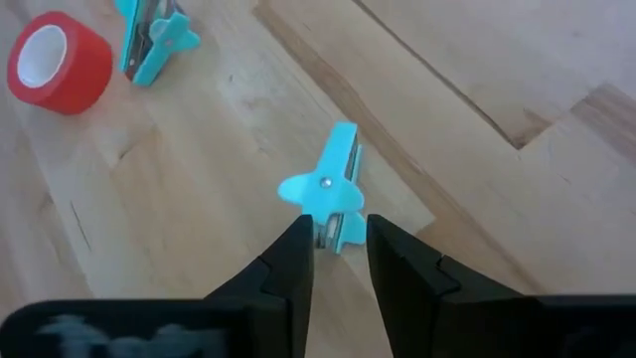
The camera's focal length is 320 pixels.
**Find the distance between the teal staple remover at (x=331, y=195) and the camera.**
The teal staple remover at (x=331, y=195) lies at roughly 14 cm from the camera.

